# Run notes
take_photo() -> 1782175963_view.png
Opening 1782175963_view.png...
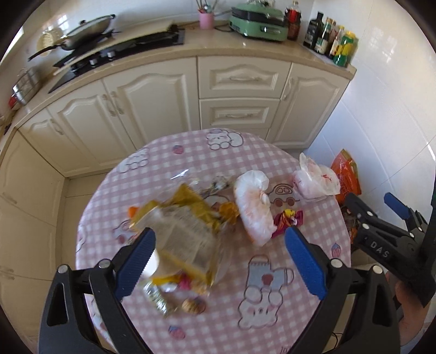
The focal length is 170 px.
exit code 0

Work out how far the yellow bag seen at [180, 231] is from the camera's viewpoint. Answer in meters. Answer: Estimated at 0.202 metres.
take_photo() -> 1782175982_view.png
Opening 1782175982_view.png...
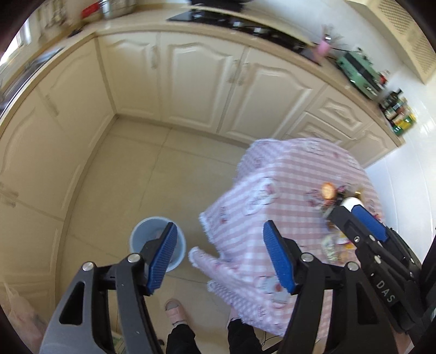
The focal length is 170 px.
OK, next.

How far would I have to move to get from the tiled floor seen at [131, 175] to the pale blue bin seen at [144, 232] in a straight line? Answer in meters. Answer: Best guess: 0.445 metres.
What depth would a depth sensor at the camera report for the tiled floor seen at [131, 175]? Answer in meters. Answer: It's about 0.978 metres away.
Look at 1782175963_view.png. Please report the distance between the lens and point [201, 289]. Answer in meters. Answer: I'd say 0.214 metres.
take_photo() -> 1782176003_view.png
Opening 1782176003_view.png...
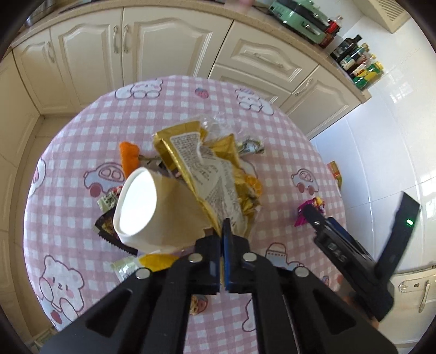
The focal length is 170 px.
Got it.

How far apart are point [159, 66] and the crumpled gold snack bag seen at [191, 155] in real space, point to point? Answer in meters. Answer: Looks like 0.697 metres.
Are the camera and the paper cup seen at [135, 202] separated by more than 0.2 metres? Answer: no
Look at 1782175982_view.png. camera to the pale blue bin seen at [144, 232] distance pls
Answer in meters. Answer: Roughly 0.716 metres from the viewpoint.
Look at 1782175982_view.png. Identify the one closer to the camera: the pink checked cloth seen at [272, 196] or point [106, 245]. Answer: The pink checked cloth seen at [272, 196] is closer.
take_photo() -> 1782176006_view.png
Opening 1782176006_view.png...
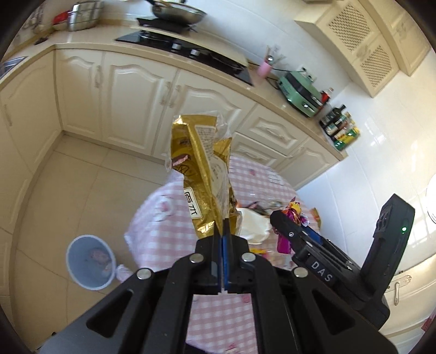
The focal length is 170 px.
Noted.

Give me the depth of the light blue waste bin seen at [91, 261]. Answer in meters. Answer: 0.613 metres or so.
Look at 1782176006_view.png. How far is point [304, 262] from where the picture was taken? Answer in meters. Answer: It's roughly 0.113 metres from the lens.
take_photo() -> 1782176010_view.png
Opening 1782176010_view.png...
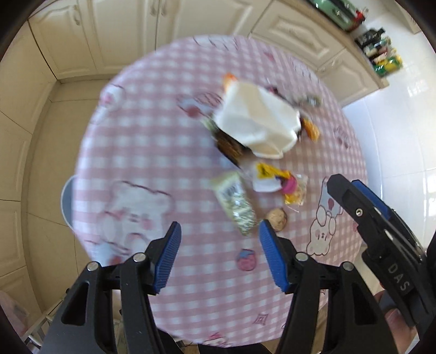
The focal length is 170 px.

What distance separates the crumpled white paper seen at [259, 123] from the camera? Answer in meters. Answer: 0.155 metres or so.
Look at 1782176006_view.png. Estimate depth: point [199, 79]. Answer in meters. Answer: Roughly 0.648 metres from the viewpoint.
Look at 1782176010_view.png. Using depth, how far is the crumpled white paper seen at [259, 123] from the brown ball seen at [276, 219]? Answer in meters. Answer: 0.121 metres
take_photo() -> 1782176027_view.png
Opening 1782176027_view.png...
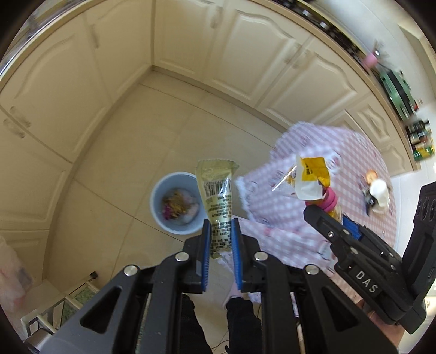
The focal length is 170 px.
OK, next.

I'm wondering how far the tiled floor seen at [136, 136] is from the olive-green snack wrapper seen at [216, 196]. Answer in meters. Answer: Looks like 0.949 metres.
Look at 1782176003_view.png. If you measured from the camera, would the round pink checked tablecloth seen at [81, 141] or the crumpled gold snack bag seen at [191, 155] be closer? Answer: The crumpled gold snack bag is nearer.
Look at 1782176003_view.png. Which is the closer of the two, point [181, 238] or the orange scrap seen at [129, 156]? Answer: It's point [181, 238].
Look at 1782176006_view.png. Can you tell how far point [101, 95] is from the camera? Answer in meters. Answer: 0.658 metres.
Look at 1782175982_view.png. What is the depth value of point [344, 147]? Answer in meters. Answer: About 0.900 metres.
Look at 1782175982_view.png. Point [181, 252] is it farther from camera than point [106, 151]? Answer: no
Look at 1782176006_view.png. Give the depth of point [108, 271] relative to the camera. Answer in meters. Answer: Estimated at 0.642 metres.
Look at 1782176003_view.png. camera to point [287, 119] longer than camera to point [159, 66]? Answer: no
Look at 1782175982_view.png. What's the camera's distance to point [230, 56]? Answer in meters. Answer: Maybe 0.584 metres.
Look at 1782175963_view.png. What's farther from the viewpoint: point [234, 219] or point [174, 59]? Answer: Point [174, 59] is the more distant one.
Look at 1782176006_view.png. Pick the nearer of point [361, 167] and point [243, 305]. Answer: I'd say point [243, 305].
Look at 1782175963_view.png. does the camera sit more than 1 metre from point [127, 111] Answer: no
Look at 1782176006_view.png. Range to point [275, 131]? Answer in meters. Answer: Close to 0.886 metres.
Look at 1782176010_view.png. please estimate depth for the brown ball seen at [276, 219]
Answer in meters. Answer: 0.202 metres, roughly.
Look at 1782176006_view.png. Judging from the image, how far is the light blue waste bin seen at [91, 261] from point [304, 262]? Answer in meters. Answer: They're about 0.961 metres apart.
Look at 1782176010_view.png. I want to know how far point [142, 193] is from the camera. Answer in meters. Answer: Somewhere near 0.163 metres.
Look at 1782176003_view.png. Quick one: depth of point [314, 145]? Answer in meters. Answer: The depth is 1.049 metres.
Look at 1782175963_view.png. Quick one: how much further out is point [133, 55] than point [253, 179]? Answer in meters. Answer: I'd say 0.196 metres.
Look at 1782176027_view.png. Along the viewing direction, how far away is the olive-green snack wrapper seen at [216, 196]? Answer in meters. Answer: About 0.127 metres from the camera.
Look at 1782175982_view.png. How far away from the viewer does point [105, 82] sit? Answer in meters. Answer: The camera is 0.742 metres from point [105, 82].
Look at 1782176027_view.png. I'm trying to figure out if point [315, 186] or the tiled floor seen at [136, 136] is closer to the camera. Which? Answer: point [315, 186]
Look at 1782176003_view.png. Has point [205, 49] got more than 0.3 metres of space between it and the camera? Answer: yes
